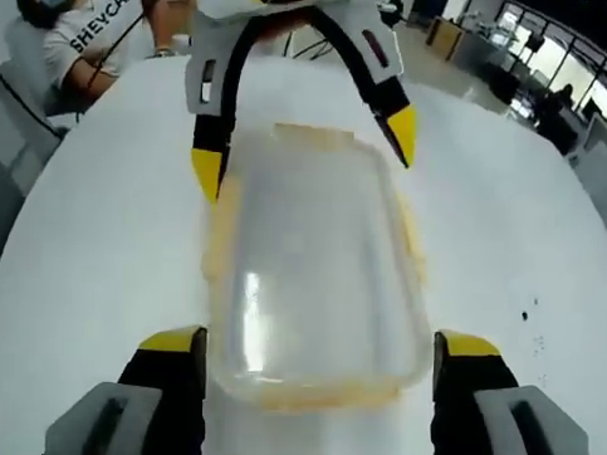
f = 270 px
For this image, is the camera closer to the spot at pixel (353, 86) or not, when compared with the container at (309, 275)?
=> no
Between the spot at pixel (454, 265) and the spot at pixel (441, 28), which is further from where the shot was taken?
=> the spot at pixel (441, 28)
Figure out whether the spot at pixel (219, 172) or the spot at pixel (427, 19) is nearer the camera.
=> the spot at pixel (219, 172)
Guess how far the spot at pixel (494, 79) is from the lens. Report lengths in millimetres.
=> 3013 mm
